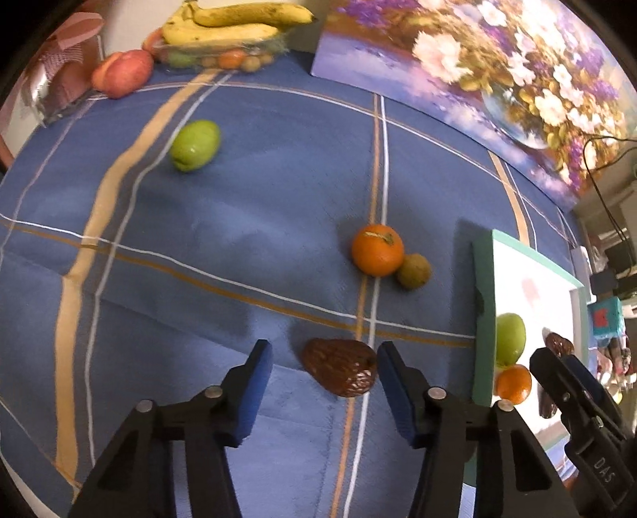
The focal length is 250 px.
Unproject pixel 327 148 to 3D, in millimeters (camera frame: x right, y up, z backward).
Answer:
(5, 118, -195)

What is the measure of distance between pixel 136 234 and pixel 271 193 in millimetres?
108

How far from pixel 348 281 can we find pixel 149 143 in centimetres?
22.2

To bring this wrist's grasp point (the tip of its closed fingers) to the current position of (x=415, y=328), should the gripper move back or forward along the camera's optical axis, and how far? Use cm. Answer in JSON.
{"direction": "forward", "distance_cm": 3.7}

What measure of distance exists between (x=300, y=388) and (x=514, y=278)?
0.808 feet

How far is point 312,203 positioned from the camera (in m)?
0.18

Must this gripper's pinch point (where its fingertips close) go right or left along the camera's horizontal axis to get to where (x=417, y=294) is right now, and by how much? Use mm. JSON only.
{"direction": "right", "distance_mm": 73}

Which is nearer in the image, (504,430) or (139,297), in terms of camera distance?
(504,430)

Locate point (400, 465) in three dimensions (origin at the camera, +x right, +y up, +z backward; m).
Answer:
(0.058, -0.137, -0.135)

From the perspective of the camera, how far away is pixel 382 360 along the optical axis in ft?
0.35

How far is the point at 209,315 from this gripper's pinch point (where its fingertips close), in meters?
0.07

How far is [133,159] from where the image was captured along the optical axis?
151 mm

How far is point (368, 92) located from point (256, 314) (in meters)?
0.30

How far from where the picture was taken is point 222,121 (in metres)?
0.18

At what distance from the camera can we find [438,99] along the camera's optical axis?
0.24 metres

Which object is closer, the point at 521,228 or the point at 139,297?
the point at 139,297

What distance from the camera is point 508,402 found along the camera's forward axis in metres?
0.06

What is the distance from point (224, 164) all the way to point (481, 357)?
0.26 m

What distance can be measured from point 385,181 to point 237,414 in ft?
0.67

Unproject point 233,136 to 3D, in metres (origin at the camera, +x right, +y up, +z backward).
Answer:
(-0.078, 0.128, -0.179)

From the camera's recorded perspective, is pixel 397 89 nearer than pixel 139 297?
No

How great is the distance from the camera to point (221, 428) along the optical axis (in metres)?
0.06

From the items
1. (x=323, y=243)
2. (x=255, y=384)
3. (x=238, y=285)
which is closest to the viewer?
(x=255, y=384)

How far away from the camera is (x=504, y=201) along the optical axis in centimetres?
24.0

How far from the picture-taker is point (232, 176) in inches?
6.60

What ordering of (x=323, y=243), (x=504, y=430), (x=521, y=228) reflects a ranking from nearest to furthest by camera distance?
(x=504, y=430) → (x=323, y=243) → (x=521, y=228)

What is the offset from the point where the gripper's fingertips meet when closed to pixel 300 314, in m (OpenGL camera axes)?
(-0.013, 0.013, -0.022)
